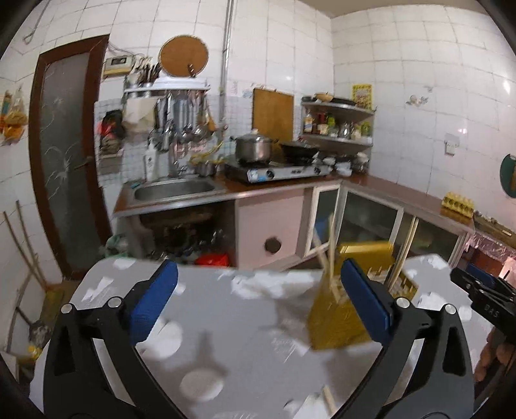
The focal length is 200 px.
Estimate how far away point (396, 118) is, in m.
1.394
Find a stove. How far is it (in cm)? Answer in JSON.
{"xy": [242, 172], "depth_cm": 115.6}
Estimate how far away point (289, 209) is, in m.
1.342
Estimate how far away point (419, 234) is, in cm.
100.3
